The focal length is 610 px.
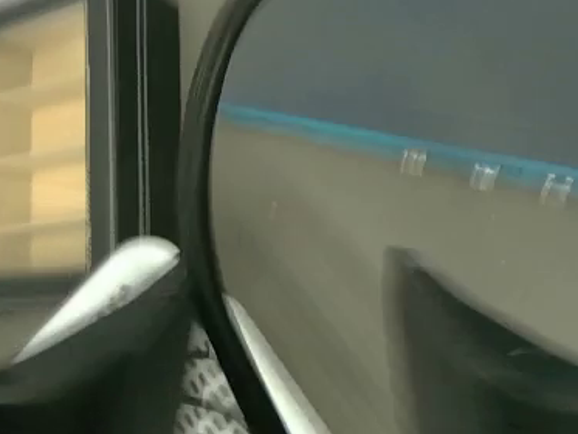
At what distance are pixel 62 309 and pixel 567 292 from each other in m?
0.305

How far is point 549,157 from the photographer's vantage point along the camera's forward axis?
320 mm

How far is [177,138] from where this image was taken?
47.6 cm

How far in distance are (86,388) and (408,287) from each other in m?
0.070

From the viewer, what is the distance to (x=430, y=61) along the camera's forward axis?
35.3cm

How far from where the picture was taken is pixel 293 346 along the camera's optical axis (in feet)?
1.394

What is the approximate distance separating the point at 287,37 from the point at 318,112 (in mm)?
58

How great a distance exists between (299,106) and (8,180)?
0.264 meters

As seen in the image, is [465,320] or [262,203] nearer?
[465,320]

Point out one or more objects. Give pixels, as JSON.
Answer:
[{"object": "cable", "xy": [192, 203]}]

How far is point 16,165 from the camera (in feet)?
1.615

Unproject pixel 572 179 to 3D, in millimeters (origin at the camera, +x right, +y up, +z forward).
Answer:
(149, 20, 314)

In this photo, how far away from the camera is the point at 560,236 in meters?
0.353

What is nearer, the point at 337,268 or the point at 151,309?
the point at 151,309

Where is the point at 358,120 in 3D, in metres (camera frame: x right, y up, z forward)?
(0.043, 0.060, 0.370)

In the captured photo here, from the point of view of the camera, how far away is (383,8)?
368 millimetres

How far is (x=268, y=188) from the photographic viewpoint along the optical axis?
443 mm

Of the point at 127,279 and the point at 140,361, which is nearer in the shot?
the point at 140,361
